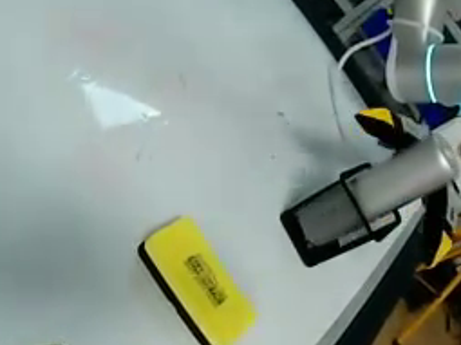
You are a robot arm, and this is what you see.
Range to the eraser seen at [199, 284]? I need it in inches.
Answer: 11.7 inches
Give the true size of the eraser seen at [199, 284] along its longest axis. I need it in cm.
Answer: 11.1 centimetres
